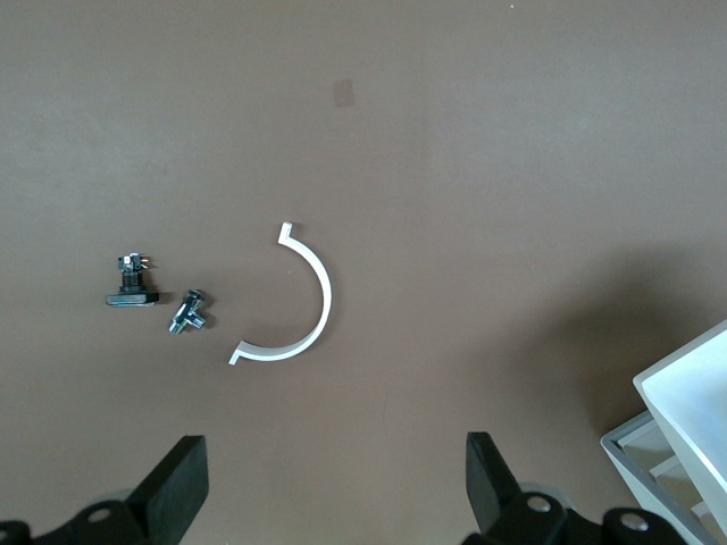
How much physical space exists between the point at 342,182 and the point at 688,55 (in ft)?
1.407

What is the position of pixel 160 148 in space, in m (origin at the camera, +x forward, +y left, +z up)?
(0.524, 0.247, 0.155)

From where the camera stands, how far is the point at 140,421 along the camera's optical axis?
0.591 m

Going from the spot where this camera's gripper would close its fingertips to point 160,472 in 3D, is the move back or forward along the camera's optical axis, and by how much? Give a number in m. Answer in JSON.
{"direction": "back", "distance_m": 0.041}

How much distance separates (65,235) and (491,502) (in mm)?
599

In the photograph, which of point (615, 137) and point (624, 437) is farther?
point (624, 437)

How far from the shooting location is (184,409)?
0.588 m

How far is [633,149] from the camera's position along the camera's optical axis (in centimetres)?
52.8

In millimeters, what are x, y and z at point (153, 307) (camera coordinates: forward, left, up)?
(561, 273, -38)

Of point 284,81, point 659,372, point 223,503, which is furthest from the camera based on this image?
point 223,503

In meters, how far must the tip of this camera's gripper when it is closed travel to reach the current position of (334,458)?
0.479

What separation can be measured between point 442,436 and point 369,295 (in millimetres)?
221

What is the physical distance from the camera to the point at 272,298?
1.837ft

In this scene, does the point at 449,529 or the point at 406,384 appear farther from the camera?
the point at 449,529

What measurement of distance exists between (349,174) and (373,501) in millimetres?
449

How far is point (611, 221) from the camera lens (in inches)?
21.43

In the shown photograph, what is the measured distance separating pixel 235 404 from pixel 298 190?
0.296 metres

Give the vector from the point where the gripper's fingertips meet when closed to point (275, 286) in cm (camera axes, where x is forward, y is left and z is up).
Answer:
(39.3, 10.5, 5.1)

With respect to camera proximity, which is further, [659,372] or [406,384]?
[406,384]

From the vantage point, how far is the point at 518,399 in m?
0.589

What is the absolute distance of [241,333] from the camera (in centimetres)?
56.8

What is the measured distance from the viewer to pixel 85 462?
23.70 inches

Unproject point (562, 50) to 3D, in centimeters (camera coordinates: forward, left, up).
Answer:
(50.6, -22.7, 26.3)

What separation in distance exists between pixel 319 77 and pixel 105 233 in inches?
12.79

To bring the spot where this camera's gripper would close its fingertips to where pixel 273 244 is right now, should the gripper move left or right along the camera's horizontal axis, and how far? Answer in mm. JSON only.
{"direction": "left", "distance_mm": 106}

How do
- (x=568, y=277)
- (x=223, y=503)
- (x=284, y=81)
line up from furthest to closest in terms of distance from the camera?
(x=223, y=503) > (x=568, y=277) > (x=284, y=81)

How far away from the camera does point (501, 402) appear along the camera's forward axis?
590mm
